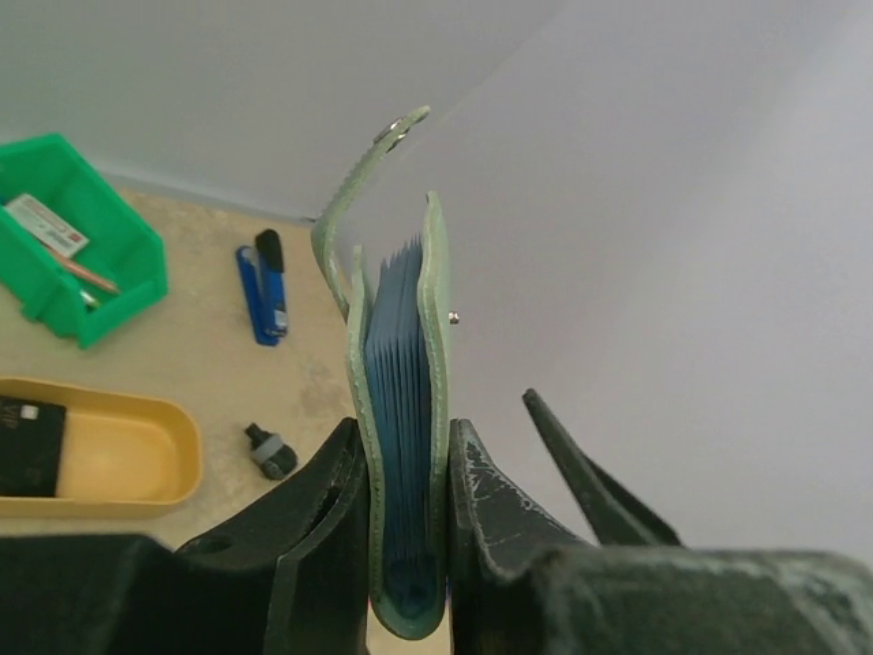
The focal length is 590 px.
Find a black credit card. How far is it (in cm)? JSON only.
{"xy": [15, 463], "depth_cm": 44.7}
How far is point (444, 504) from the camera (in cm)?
11.4
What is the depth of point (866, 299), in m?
0.58
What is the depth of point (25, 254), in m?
0.50
